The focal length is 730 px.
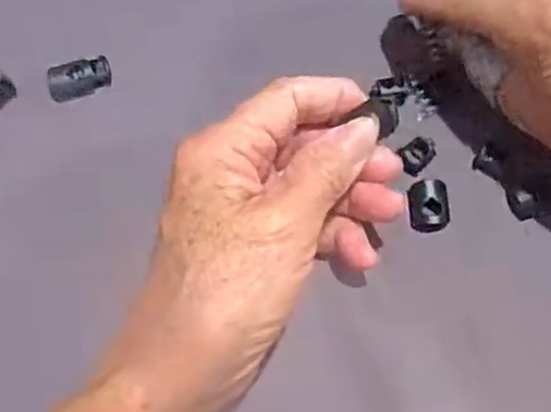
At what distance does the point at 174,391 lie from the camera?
0.23 m

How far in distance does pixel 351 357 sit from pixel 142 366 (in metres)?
0.10

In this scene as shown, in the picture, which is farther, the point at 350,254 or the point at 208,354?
the point at 350,254

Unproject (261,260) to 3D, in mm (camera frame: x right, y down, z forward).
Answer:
(-4, 17, 237)

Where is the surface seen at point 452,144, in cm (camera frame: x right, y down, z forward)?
(7.8, -2.7, 32.6)

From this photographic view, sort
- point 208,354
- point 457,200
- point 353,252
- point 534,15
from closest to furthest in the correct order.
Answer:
point 208,354 < point 534,15 < point 353,252 < point 457,200

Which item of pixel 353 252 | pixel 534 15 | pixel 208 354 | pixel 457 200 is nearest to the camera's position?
pixel 208 354

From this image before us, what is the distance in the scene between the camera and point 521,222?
0.32m

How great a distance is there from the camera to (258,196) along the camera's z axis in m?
0.25

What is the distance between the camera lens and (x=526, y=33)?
264 millimetres

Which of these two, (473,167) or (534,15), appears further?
(473,167)

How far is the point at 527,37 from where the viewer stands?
26.4cm

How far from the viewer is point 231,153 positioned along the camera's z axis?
256 millimetres

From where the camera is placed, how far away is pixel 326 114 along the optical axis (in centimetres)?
28.0

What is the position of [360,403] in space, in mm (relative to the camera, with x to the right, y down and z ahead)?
(33, 77, 292)

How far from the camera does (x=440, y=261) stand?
1.028ft

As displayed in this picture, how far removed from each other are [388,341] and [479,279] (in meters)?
0.05

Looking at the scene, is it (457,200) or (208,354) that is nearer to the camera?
(208,354)

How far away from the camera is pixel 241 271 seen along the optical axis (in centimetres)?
23.4

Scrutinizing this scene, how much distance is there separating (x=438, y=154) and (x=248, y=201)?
0.11 metres

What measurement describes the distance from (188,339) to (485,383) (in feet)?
0.45

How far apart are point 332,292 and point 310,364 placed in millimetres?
30

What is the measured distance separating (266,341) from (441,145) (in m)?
0.14
